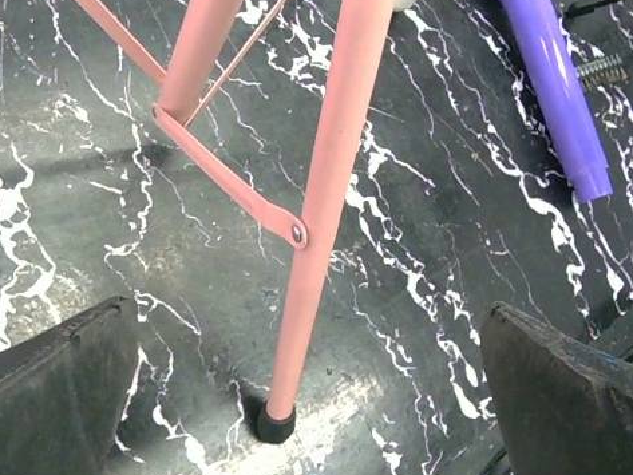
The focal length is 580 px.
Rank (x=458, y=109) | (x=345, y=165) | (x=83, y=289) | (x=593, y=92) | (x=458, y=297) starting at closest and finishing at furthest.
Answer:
(x=345, y=165)
(x=83, y=289)
(x=458, y=297)
(x=458, y=109)
(x=593, y=92)

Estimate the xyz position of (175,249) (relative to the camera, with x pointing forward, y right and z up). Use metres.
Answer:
(0.324, -0.079, -0.007)

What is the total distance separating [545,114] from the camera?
0.459 m

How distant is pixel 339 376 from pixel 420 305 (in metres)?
0.075

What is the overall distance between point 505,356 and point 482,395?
26.5cm

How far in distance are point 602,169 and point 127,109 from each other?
0.347 m

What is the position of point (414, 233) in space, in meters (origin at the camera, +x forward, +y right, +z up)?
(0.391, 0.066, 0.003)

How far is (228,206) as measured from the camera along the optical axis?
1.128ft

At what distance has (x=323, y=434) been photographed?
1.078 ft

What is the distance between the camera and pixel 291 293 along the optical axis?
227 mm

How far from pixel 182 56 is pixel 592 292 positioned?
0.352 metres

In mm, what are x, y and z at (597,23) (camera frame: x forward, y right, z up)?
(539, 263, 200)

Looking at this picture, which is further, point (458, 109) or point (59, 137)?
point (458, 109)

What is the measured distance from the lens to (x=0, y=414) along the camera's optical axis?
0.086m

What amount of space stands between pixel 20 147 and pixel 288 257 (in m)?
0.159

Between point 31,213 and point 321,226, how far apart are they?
18.1 centimetres

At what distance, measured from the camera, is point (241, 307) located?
0.330 metres

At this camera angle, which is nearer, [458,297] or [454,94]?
[458,297]

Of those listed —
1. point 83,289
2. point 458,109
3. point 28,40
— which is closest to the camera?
point 83,289

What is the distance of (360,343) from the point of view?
1.158ft

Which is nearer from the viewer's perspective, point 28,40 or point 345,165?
point 345,165

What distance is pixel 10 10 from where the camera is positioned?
32.4 cm

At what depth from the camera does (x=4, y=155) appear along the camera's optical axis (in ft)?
0.989
